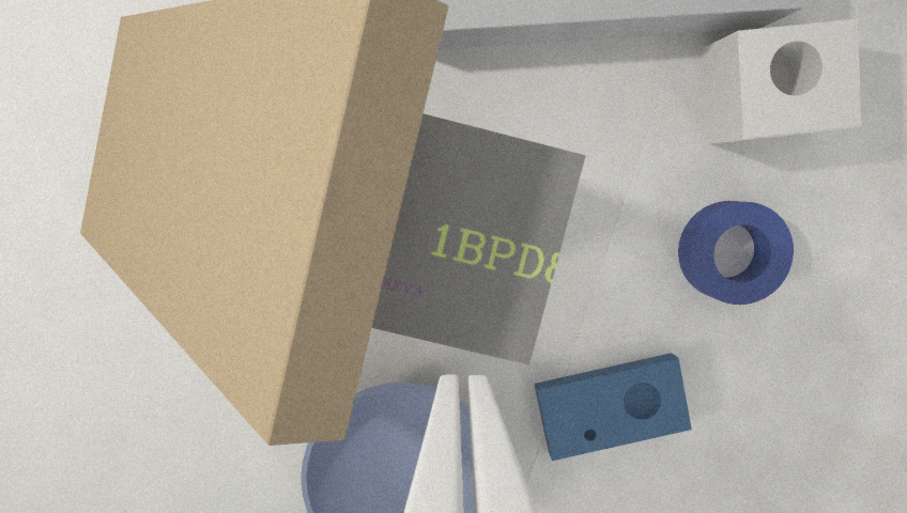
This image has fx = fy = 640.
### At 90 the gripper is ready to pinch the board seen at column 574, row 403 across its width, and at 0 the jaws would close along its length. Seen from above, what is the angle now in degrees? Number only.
13

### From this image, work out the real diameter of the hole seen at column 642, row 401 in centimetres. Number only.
2.2

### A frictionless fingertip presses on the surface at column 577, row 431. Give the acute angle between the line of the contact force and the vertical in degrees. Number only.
0

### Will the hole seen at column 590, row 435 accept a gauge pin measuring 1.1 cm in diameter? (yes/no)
No

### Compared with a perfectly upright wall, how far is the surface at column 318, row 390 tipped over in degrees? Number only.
52

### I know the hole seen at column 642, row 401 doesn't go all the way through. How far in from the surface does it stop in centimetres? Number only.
0.7

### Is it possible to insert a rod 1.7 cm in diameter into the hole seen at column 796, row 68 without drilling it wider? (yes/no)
Yes

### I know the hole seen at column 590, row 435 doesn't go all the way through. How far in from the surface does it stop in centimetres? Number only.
0.6

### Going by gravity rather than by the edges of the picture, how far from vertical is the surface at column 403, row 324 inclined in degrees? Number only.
90

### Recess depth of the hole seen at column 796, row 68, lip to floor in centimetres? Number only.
3.1

